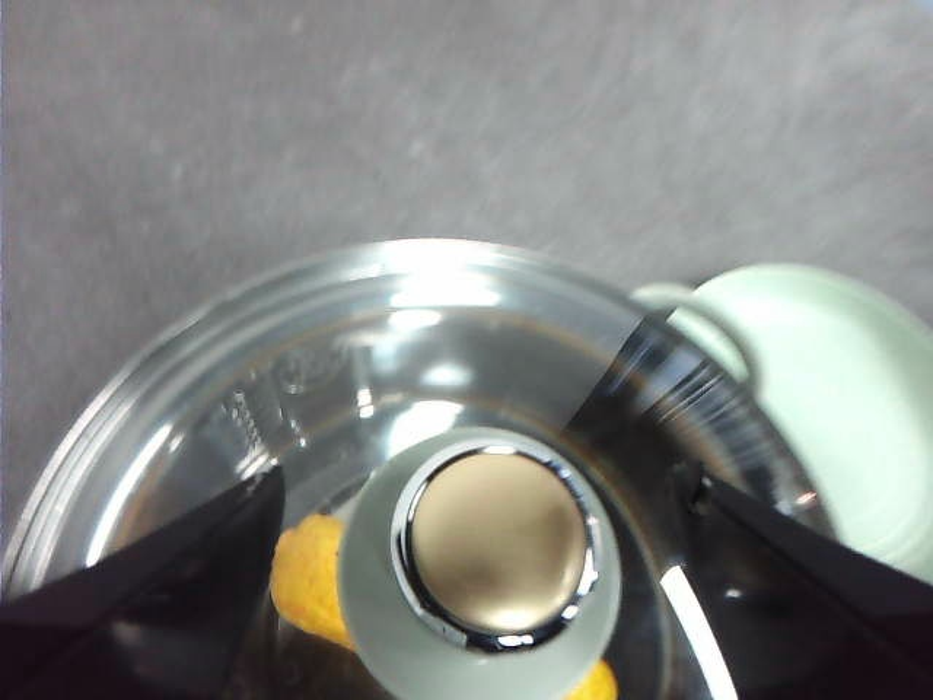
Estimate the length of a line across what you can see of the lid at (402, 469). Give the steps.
Real span ≈ 24.2 cm
Edge pixels: (44, 471), (799, 467)
Apparent span = sqrt((799 - 44)^2 + (471 - 467)^2) = 755 px
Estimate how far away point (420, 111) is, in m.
0.483
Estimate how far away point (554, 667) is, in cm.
15.5
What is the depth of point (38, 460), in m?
0.331
